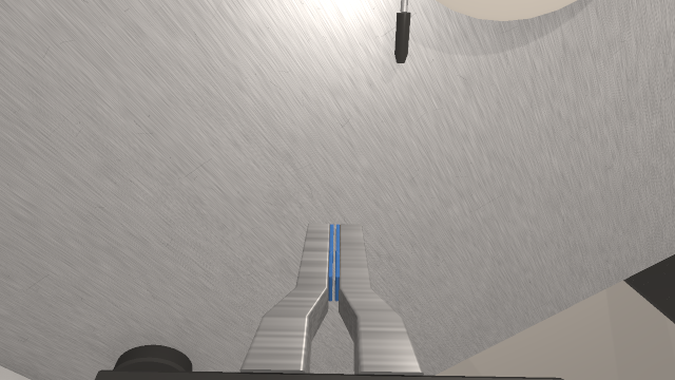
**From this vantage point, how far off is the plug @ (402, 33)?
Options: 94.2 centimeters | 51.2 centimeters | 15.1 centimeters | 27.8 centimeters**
27.8 centimeters

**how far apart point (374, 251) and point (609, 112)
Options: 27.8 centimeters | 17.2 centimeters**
27.8 centimeters

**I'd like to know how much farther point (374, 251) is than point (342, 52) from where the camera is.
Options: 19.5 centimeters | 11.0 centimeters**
11.0 centimeters

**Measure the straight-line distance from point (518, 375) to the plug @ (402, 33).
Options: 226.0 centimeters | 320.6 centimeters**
226.0 centimeters

